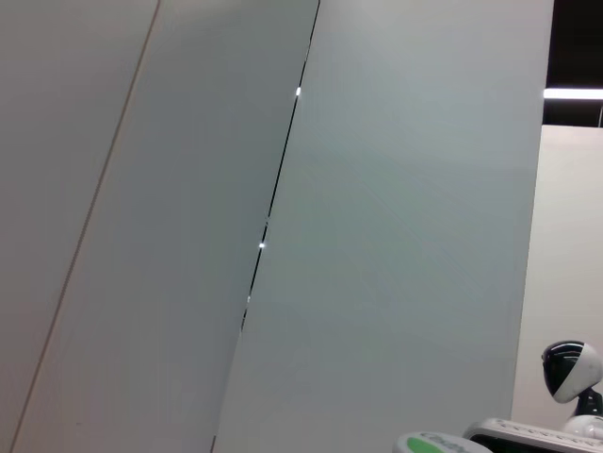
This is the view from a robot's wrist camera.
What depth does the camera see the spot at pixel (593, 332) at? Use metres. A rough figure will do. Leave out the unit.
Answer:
2.62
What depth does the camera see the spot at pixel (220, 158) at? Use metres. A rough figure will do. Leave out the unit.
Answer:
0.76
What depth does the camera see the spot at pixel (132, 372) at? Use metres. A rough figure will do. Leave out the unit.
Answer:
0.63
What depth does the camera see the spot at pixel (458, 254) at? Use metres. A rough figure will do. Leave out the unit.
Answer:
0.85
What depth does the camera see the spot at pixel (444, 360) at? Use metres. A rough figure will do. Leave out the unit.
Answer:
0.81
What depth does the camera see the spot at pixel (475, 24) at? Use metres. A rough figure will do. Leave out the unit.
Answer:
0.95
